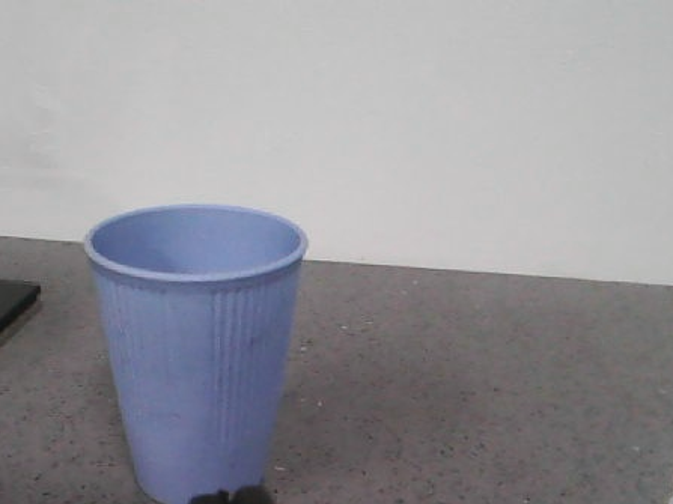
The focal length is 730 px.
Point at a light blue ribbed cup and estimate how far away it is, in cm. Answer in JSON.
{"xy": [196, 282], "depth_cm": 23.5}
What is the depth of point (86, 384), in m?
0.390
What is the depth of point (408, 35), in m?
0.486
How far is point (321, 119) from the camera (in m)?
0.521
